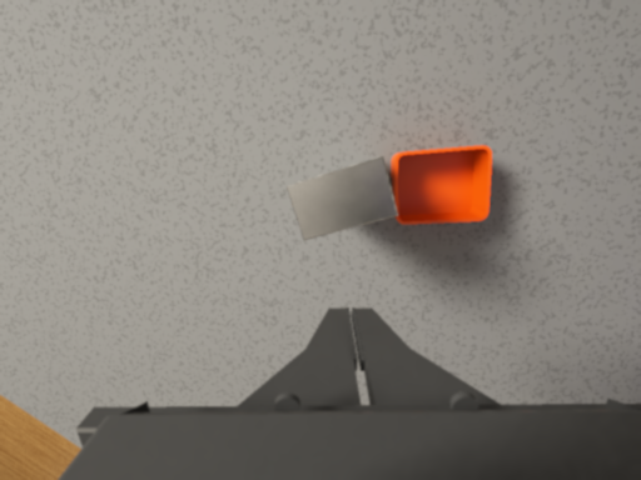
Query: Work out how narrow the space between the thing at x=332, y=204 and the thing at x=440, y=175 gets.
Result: 0.3 inches.
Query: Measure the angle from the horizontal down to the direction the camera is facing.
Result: 73 degrees.
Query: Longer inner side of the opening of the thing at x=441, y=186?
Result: 2.7 inches.
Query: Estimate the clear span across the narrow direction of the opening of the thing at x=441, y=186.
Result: 2.1 inches.
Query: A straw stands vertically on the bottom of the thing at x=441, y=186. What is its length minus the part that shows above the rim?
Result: 1.3 inches.
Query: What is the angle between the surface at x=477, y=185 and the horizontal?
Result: 88 degrees.
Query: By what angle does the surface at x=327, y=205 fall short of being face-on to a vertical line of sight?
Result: 0 degrees.
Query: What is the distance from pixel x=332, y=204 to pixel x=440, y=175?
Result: 5.9 inches.
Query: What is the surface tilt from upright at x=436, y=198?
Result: 90 degrees.
